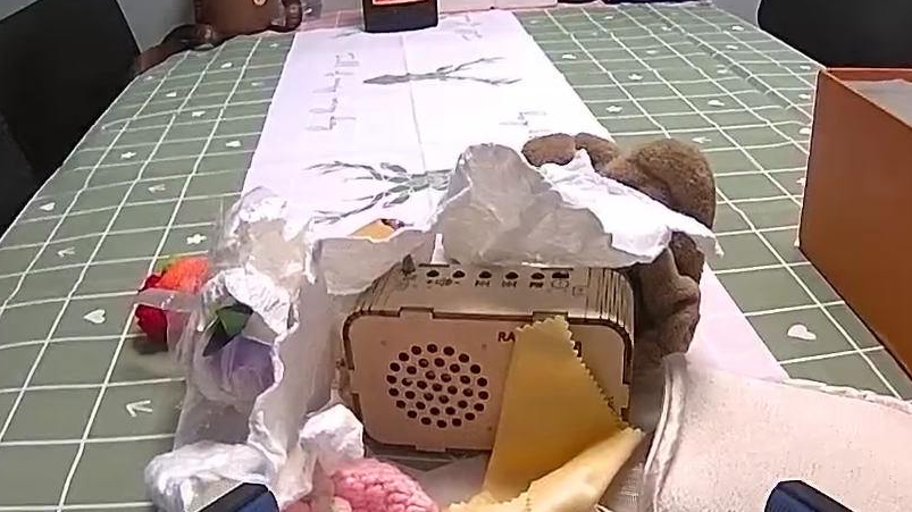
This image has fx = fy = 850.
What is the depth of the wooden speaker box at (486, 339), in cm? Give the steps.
Actual size ≈ 7.7 cm
Edges: (480, 453), (490, 269)
Size in the image = √((490 − 480)² + (453 − 269)²) = 184 px
Depth = focal length × actual size / size in the image = 850 × 7.7 / 184 = 35.6 cm
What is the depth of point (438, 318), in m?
0.322
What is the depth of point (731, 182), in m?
0.602
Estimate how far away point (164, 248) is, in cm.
53.1
